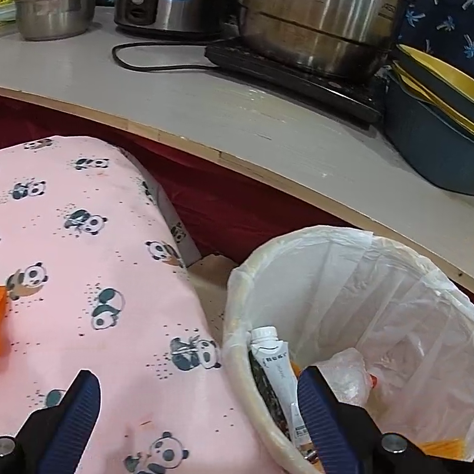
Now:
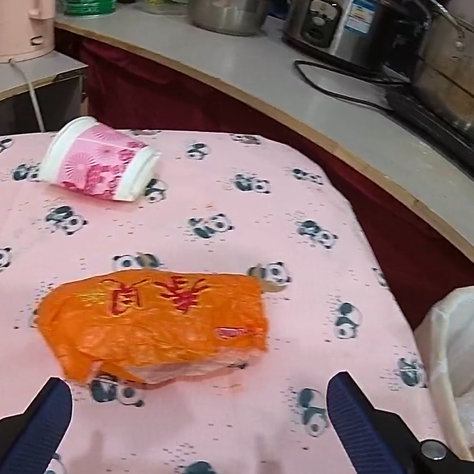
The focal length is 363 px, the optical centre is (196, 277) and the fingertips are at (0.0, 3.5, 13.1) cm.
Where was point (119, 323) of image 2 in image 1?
out of view
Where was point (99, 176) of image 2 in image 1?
out of view
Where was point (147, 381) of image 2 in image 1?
out of view
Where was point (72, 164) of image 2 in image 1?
out of view
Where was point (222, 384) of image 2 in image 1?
out of view
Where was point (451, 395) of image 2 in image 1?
[247, 370]
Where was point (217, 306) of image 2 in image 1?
out of view
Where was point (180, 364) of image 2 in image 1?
out of view
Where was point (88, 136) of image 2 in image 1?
out of view
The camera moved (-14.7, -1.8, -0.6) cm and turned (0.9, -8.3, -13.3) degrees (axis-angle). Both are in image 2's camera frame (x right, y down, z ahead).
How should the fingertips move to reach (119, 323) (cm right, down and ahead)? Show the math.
In image 1: out of view, so can't triangulate
Depth by eye: about 19.9 cm
Right of the camera = (x - centre x) * depth / focal length = (119 - 196) * 19.9 / 363 = -4.2 cm
Down from the camera = (y - centre y) * depth / focal length = (323 - 277) * 19.9 / 363 = 2.5 cm
From the fingertips = (right, down, depth) - fingertips = (-4.2, 2.5, 19.9) - (0.0, 3.5, 13.1) = (-4.2, -1.0, 6.8) cm
Between the fingers? no
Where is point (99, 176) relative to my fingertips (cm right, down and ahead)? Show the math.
In image 1: out of view, so can't triangulate
Depth by eye: about 28.3 cm
Right of the camera: about -8.0 cm
Down from the camera: about -8.3 cm
From the fingertips = (right, down, depth) - fingertips = (-8.0, -8.3, 28.3) - (0.0, 3.5, 13.1) = (-8.0, -11.8, 15.2) cm
Between the fingers? no
